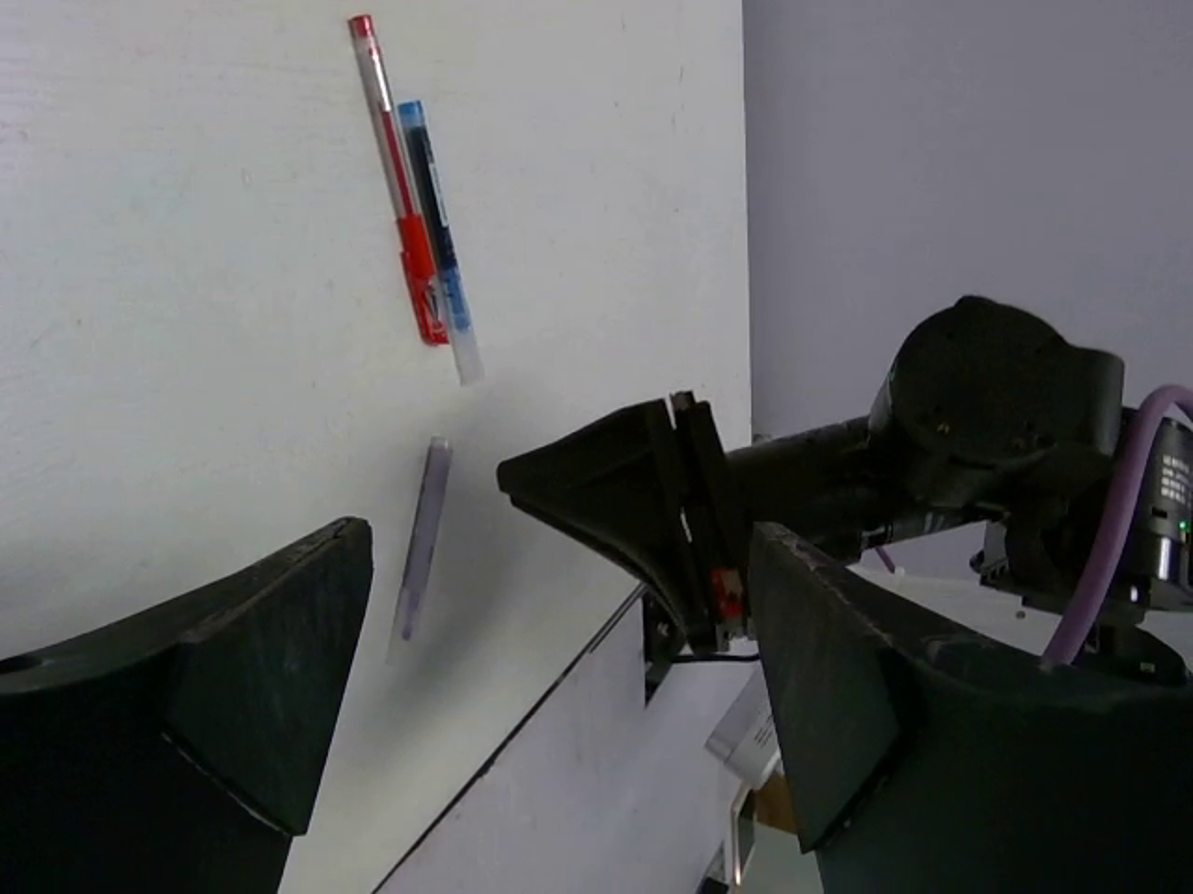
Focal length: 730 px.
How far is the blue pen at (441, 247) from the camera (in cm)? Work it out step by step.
Actual size ≈ 14.0 cm
Endpoints: (408, 104), (472, 381)
Size in the image = √((472 − 408)² + (381 − 104)²) = 284 px
Depth = focal length × actual size / size in the image = 730 × 14.0 / 284 = 36.0 cm
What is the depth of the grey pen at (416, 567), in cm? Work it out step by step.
Actual size ≈ 10.5 cm
Endpoints: (403, 637), (442, 438)
Size in the image = √((442 − 403)² + (637 − 438)²) = 203 px
Depth = focal length × actual size / size in the image = 730 × 10.5 / 203 = 37.8 cm
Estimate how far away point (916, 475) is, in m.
0.26
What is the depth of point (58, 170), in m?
0.22
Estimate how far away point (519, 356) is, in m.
0.45
